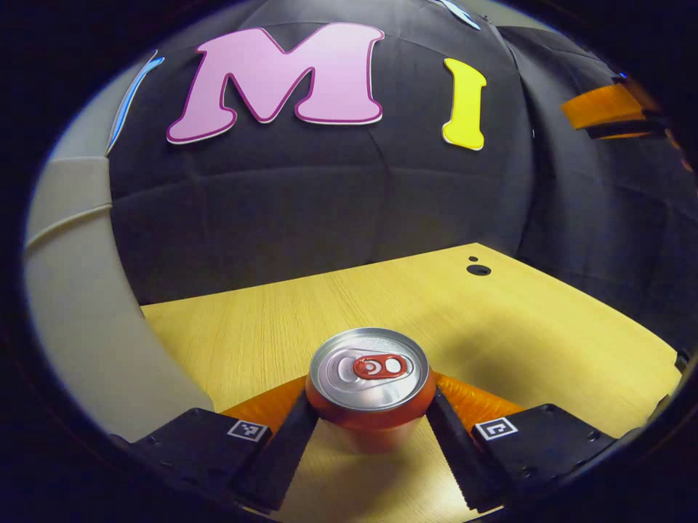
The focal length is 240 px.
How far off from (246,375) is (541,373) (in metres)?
0.383

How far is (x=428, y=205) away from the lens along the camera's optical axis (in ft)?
1.575

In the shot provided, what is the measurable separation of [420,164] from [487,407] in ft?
1.504

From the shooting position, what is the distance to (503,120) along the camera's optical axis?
1.292 feet

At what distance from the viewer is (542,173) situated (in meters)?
0.501

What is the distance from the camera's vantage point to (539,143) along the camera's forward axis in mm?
453

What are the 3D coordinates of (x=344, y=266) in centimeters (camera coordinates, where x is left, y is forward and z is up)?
(1.1, 51.1, -1.4)

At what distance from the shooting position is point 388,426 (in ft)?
0.260

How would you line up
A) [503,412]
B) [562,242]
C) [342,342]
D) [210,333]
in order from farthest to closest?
1. [562,242]
2. [210,333]
3. [342,342]
4. [503,412]

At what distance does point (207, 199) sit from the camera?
322 mm

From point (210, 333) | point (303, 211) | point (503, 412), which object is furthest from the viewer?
point (303, 211)

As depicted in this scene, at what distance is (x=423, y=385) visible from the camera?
0.290 ft

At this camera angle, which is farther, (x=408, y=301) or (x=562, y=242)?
(x=562, y=242)

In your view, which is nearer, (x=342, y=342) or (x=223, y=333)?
(x=342, y=342)

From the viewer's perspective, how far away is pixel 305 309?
384 mm

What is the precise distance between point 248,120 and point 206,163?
98 mm

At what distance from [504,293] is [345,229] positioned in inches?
13.68

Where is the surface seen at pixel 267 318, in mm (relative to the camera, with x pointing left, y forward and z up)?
(138, 361, -106)

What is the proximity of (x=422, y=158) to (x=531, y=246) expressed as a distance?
0.559m

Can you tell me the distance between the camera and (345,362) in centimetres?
10.2

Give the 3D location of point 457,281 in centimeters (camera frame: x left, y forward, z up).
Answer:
(-21.9, 43.2, -4.5)

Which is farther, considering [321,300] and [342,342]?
[321,300]

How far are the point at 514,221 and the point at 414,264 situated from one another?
0.430 meters
